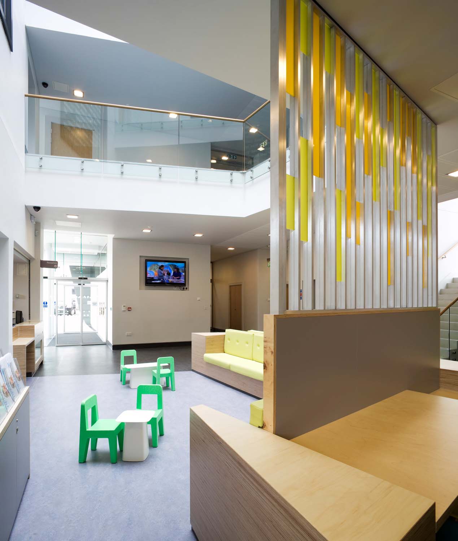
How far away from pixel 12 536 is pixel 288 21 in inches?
139

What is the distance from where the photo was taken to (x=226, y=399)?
5.25 m

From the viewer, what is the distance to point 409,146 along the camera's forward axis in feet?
10.4

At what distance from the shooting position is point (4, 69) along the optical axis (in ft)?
15.8

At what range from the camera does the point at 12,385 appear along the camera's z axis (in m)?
2.60

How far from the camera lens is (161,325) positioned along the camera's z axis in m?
10.8

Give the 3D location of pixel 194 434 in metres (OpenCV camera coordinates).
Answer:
(-0.21, 1.00, 2.17)

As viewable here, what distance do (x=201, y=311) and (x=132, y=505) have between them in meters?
8.78

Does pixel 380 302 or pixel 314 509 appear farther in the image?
pixel 380 302

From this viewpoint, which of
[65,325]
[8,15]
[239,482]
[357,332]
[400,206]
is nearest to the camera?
[239,482]

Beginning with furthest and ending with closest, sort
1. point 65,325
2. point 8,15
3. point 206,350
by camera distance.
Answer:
point 65,325 → point 206,350 → point 8,15

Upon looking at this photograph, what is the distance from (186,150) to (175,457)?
6.00 metres

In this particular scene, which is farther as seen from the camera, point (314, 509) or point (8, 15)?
point (8, 15)

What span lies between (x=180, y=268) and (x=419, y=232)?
334 inches

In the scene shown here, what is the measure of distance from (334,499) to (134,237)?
9713mm

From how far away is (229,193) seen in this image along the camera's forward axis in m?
7.70

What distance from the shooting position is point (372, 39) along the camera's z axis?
2.42 metres

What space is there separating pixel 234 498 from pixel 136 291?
30.7 ft

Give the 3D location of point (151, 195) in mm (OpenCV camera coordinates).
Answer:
(-1585, -1530, 7301)

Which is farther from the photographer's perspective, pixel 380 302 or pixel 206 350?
pixel 206 350

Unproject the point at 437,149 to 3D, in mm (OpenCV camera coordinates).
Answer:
(2258, -1317, 3875)

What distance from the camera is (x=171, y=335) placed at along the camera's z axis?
10961mm

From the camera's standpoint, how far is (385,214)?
279 centimetres
